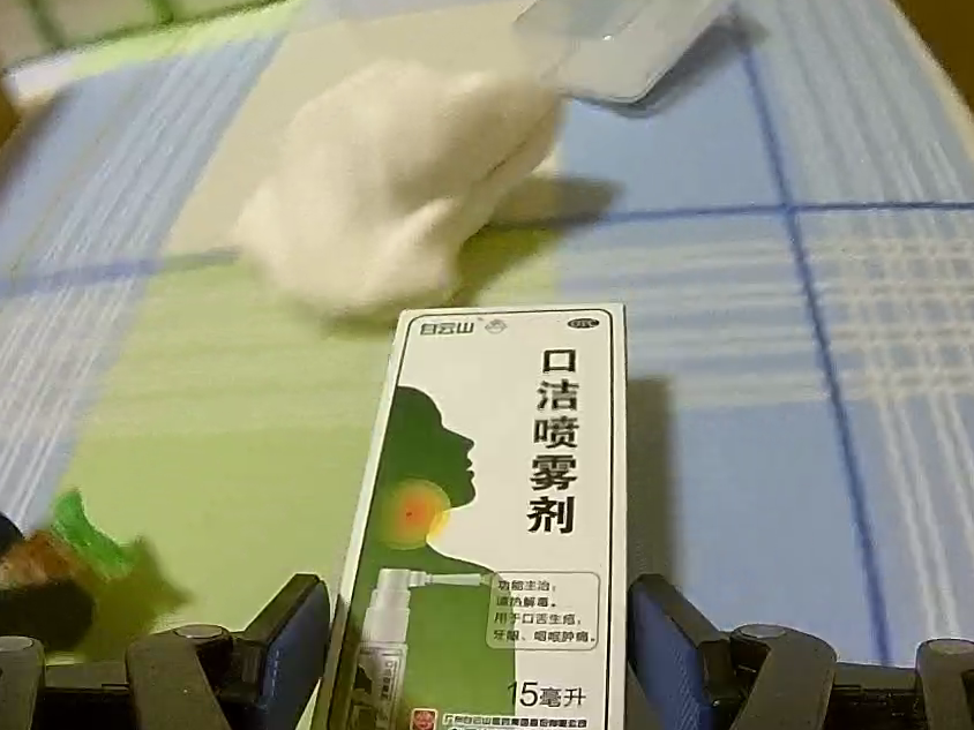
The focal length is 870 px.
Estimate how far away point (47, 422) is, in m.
0.264
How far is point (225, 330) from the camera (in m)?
0.276
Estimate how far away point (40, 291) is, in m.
0.314
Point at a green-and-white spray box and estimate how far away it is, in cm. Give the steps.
Location: (491, 535)
Edge pixels: (351, 537), (626, 544)
Size in the image = √((626 - 351)² + (544 - 537)²) = 275 px
Physical size ≈ 4.8 cm
Depth = focal length × physical size / size in the image = 870 × 4.8 / 275 = 15.2 cm
